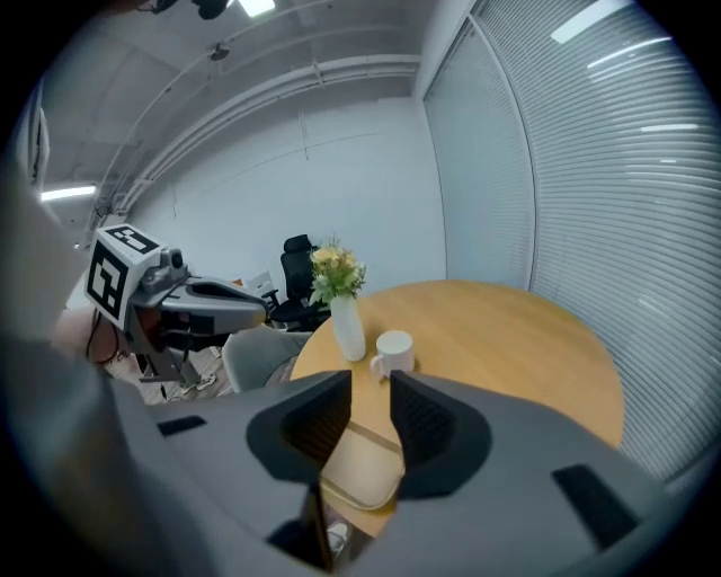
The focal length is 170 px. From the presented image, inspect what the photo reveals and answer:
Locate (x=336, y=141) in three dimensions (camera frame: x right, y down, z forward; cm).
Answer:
(-32.4, -164.8, 156.7)

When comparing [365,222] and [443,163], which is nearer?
[443,163]

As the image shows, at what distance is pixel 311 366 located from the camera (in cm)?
46.7

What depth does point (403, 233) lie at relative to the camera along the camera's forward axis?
73.40 inches

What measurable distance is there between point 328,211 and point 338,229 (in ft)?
0.785

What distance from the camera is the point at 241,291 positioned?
0.173 metres

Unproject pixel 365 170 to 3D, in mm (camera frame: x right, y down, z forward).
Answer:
(7, -1287, 1670)

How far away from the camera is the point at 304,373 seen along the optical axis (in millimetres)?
444

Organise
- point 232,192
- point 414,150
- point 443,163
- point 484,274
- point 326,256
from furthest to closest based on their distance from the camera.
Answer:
point 232,192 → point 414,150 → point 443,163 → point 484,274 → point 326,256

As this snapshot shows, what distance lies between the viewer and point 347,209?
181.7 centimetres

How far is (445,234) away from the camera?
1681 mm

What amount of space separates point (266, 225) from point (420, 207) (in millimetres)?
1864

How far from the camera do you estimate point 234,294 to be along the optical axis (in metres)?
0.167

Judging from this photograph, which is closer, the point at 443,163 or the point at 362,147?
the point at 443,163

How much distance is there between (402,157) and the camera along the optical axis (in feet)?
5.220

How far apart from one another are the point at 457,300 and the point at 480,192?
852 mm

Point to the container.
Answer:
(361, 467)

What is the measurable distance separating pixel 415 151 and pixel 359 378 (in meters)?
2.156
